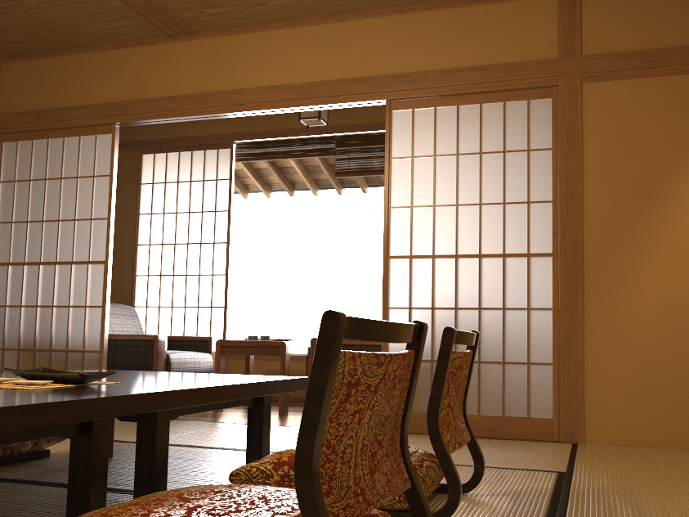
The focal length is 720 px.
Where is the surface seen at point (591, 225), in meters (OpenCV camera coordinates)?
(1.32, -0.18, 3.85)

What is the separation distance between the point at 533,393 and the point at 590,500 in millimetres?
4500

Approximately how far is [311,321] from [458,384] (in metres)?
10.6

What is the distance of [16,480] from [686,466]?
2646mm

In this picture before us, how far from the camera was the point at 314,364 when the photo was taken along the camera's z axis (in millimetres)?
1178

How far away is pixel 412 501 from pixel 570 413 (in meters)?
2.47

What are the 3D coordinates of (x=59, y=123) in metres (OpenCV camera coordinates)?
(-1.97, -0.93, 5.08)

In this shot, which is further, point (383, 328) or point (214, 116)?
point (214, 116)

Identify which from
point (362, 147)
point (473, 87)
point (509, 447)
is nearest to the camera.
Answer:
point (509, 447)

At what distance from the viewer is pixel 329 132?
625cm

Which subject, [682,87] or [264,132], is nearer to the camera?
[682,87]

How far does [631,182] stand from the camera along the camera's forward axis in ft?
12.5

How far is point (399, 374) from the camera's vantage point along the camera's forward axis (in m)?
1.44

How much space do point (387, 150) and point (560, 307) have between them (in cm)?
135

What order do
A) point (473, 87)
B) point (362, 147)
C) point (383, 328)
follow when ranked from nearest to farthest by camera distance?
point (383, 328) → point (473, 87) → point (362, 147)

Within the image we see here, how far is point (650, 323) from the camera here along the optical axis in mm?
3697

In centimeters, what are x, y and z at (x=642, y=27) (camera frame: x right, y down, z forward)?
(160, -124, 389)

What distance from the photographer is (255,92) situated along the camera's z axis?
15.1 feet

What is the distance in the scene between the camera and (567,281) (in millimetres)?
3848

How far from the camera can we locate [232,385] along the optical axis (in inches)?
90.3

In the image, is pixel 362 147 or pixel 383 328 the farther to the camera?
pixel 362 147

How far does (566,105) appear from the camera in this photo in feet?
13.0

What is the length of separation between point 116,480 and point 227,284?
3.92 m
